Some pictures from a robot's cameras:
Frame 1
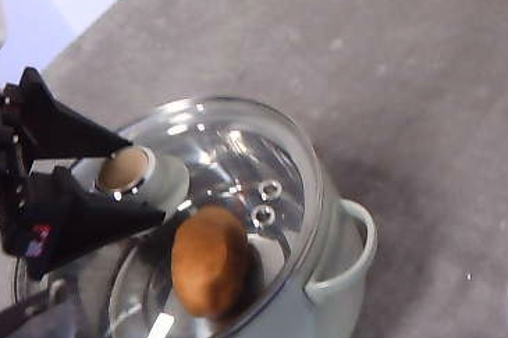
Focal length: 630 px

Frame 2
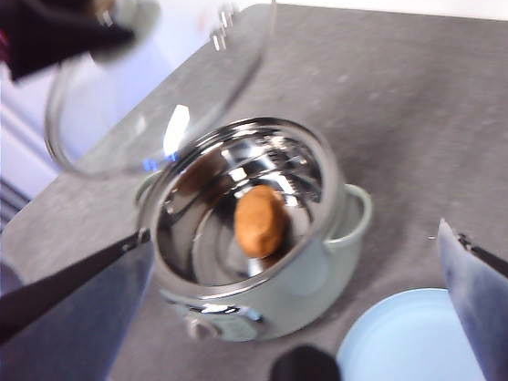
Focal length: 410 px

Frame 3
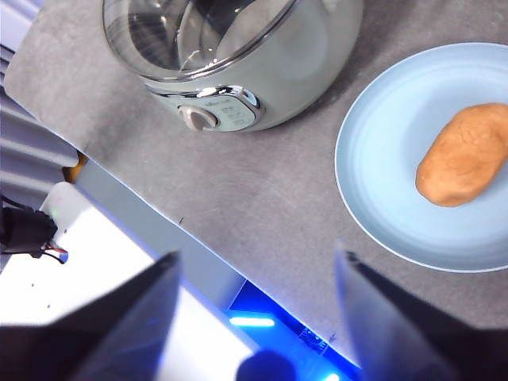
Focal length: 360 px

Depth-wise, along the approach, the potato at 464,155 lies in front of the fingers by 14 cm.
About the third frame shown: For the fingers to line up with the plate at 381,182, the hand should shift 12 cm right.
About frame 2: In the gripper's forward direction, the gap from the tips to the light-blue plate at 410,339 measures 21 cm.
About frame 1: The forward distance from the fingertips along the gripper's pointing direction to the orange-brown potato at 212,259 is 29 cm.
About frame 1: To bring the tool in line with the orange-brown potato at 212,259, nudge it left.
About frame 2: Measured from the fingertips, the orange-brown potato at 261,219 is 33 cm away.
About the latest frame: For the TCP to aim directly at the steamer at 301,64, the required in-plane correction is 4 cm right and 6 cm up.
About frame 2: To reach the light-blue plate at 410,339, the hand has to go right.
